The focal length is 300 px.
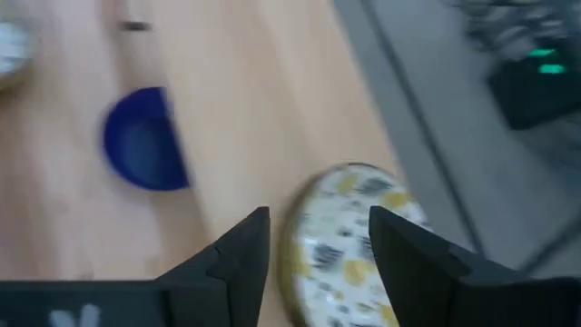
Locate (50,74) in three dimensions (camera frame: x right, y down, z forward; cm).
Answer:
(-26.6, -9.9, 32.2)

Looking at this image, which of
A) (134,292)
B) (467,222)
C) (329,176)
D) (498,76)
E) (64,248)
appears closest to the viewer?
(134,292)

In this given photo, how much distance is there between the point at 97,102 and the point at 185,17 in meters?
0.169

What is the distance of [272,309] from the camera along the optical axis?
0.197m

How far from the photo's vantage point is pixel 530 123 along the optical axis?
1814 mm

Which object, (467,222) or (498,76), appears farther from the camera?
(498,76)

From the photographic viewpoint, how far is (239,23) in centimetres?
26.1

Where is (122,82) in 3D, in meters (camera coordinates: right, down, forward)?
(-0.203, -0.099, 0.351)

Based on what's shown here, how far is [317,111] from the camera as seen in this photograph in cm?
26.5

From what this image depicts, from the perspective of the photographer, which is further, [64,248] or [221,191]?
[64,248]

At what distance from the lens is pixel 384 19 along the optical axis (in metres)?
1.797

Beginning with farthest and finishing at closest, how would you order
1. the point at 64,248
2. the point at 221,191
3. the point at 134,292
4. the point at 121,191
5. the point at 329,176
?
the point at 121,191 > the point at 64,248 > the point at 221,191 > the point at 329,176 > the point at 134,292

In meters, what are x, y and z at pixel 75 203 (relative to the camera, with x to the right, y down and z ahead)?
(-0.219, 0.039, 0.297)

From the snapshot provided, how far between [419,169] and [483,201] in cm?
47.4

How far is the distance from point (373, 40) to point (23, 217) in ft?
5.880

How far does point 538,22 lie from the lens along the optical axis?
177.2cm

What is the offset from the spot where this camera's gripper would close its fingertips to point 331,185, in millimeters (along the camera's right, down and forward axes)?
(15, -6, 76)

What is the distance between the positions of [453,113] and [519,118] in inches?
18.11

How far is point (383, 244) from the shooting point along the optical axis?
0.092m

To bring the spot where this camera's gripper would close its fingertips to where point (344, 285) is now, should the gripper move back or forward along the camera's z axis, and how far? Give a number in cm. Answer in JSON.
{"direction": "forward", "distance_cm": 6.2}

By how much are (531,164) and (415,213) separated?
2318 millimetres

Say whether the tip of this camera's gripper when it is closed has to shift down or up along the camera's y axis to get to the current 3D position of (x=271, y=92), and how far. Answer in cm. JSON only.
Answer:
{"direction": "up", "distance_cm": 8.0}

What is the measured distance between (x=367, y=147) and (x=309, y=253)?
0.141 m

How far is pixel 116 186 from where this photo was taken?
31.7cm

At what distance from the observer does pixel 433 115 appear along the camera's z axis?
1726 millimetres

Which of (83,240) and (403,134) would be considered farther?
(403,134)

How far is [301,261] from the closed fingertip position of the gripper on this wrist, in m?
0.066
